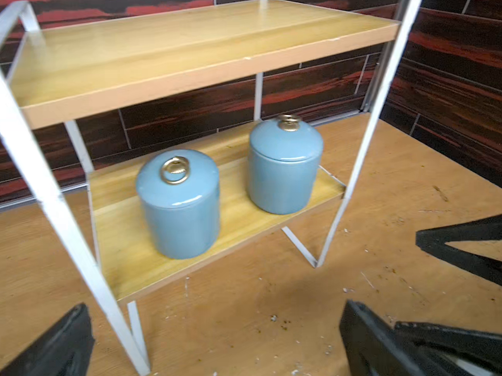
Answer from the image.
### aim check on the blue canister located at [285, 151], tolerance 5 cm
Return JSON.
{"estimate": false}

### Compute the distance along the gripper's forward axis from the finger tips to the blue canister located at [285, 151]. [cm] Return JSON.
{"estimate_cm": 16.4}

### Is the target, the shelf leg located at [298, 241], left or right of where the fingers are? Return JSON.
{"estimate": "right"}

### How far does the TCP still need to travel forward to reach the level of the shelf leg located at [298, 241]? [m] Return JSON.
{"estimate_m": 0.289}

